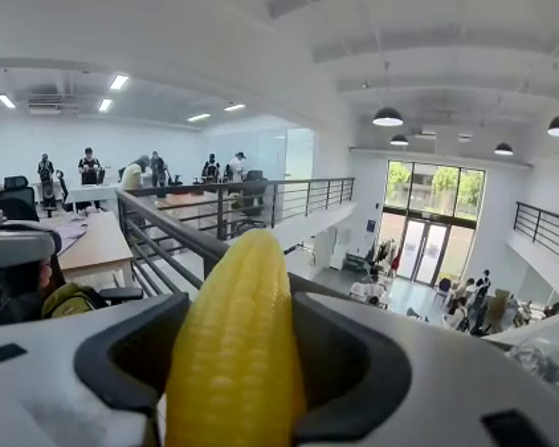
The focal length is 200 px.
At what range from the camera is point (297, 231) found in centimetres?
400.4

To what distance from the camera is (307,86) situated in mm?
3504

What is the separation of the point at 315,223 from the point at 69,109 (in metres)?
6.903

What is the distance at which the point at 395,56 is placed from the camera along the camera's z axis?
284.7cm

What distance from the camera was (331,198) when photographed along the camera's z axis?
604.6 cm

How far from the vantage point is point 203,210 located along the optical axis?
2.632 m

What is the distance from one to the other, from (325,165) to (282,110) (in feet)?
8.434

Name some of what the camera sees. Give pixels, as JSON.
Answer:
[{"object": "corn cob", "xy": [232, 380]}]

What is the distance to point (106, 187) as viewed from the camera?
288.8 centimetres

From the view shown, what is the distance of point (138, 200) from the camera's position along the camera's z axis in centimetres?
115.9

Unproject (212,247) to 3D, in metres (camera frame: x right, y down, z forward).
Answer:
(-0.231, 0.088, 0.679)

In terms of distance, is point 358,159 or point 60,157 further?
point 358,159

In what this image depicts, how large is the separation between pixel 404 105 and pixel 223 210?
5.583 m

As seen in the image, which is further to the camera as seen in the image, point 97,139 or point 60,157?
point 97,139

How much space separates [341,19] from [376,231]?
6429 mm

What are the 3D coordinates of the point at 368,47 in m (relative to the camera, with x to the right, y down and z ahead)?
(1.772, -3.066, 2.739)

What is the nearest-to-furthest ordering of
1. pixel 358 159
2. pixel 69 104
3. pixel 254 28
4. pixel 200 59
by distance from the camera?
pixel 200 59
pixel 254 28
pixel 69 104
pixel 358 159

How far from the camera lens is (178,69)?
150.2 cm
